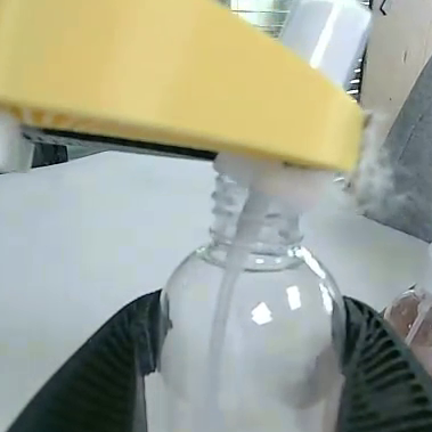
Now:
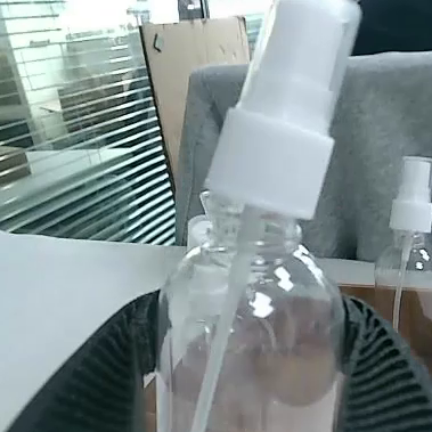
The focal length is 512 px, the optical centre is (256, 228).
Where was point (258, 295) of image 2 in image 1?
moved
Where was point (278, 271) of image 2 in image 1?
moved
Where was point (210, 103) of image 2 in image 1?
out of view
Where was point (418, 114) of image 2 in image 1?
out of view
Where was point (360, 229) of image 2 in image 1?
out of view
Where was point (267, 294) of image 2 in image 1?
moved
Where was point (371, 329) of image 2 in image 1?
on the gripper
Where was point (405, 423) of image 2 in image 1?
on the gripper
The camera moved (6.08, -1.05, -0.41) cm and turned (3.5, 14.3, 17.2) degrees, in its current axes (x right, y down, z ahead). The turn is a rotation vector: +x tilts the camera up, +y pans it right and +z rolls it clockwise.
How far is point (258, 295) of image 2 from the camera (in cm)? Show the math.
Same point in image 1: it moved, so can't triangulate
Estimated depth ≈ 10.8 cm
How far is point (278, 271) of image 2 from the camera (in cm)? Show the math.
Same point in image 1: it moved, so can't triangulate
Estimated depth ≈ 11.0 cm
